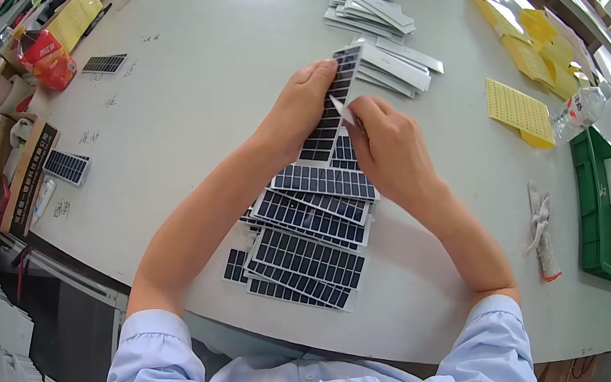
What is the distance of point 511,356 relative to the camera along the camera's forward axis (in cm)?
16.1

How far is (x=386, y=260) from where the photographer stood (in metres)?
0.347

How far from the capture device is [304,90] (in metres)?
0.238

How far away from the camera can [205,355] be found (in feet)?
1.597

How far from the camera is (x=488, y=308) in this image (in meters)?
0.241

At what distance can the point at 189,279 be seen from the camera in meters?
0.265

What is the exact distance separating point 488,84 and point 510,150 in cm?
15.0

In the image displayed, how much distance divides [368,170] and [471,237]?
0.448 ft

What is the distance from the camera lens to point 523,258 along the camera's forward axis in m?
0.350

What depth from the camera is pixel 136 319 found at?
20.7 centimetres

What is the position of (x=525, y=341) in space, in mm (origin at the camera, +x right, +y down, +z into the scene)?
(220, 139, 172)

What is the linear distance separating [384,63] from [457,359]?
0.426m

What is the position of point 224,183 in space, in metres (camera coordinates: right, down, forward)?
(-0.075, -0.007, 0.247)

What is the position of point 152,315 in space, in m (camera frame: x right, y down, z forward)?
(-0.146, 0.117, 0.214)

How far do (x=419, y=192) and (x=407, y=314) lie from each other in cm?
18.4

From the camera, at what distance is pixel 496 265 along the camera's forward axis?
261 millimetres

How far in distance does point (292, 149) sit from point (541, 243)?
1.524 ft
